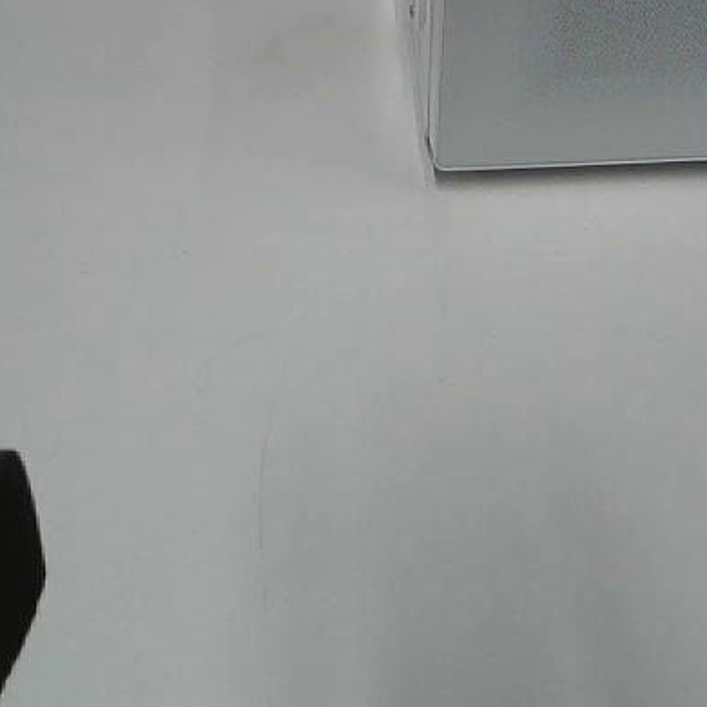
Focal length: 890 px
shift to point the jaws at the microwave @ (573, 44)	Right by 9.7 centimetres, up by 4.2 centimetres
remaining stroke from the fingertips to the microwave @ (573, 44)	37.1 centimetres
